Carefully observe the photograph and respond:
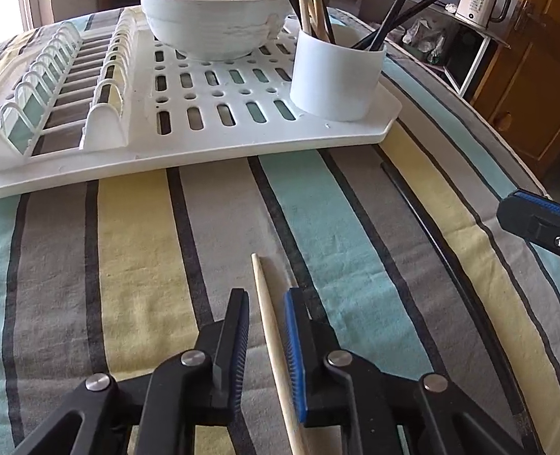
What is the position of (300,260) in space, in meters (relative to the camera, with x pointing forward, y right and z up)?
(0.162, 0.010, -0.017)

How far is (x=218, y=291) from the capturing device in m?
0.144

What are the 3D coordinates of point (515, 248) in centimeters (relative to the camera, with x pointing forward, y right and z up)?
(20.0, 19.0, -1.9)

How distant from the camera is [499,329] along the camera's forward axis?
0.511ft

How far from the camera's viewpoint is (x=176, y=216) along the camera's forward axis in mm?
165

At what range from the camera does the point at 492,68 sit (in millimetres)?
1075

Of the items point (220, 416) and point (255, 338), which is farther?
point (255, 338)

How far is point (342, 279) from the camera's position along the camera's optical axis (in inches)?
6.27

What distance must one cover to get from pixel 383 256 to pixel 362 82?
0.124 m

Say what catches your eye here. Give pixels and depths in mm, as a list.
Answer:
- white dish rack (192, 146): 186 mm
- white cup (337, 75): 196 mm
- wooden chopstick (274, 350): 131 mm

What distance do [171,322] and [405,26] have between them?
1.736m

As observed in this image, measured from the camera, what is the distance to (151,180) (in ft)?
0.579

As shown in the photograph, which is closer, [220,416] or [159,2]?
[220,416]

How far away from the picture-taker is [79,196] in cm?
16.0

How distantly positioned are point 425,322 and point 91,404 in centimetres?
15.7

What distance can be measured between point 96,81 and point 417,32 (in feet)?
5.036

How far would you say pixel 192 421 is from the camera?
6.3 centimetres

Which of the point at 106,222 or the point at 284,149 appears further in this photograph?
the point at 284,149
